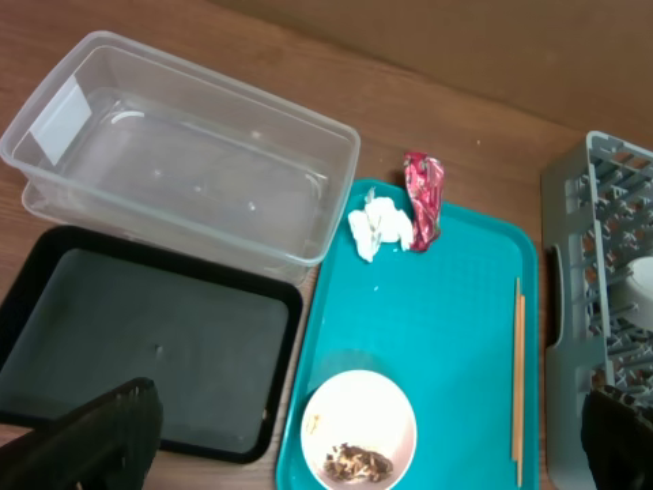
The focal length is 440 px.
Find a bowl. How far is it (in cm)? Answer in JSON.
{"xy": [359, 414], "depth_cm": 48.1}
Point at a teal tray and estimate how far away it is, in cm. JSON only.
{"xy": [414, 311], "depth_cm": 56.5}
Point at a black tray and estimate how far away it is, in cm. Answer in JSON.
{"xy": [153, 313], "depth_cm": 46.8}
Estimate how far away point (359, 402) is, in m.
0.48
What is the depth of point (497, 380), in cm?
56.3
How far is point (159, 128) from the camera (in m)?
0.55
